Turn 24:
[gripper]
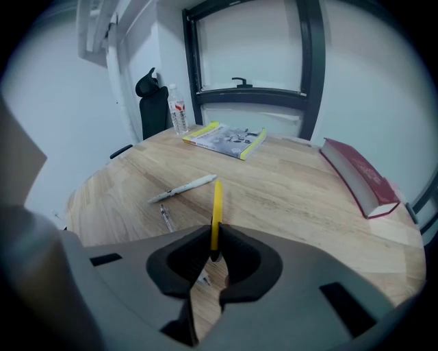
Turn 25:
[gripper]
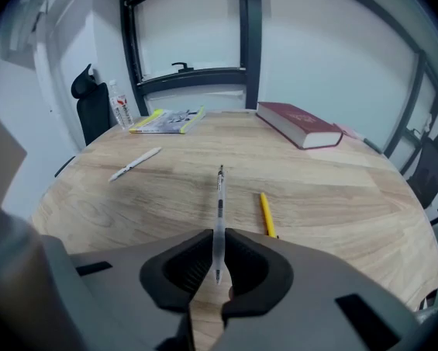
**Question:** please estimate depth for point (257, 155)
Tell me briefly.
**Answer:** It's about 239 millimeters away.

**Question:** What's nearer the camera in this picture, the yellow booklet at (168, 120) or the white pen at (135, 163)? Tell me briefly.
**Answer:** The white pen sits closer.

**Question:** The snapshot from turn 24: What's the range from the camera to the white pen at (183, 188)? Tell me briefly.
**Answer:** I'd say 193 millimeters.

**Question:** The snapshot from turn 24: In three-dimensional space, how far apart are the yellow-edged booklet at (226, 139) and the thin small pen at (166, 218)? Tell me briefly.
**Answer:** I get 284 millimeters.

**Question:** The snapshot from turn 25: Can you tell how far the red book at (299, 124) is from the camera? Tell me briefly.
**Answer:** 242 millimeters.

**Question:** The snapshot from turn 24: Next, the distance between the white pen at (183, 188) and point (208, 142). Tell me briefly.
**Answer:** Just about 187 millimeters.

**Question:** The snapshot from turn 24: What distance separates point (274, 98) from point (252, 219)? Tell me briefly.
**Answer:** My estimate is 749 millimeters.

